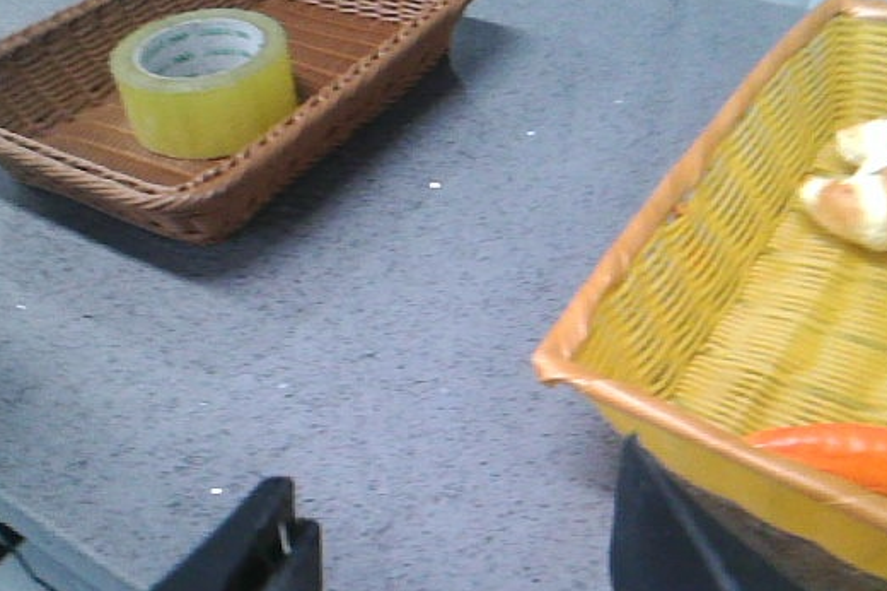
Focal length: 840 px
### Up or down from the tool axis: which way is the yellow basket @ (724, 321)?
down

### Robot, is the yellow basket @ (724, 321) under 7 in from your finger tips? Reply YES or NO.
NO

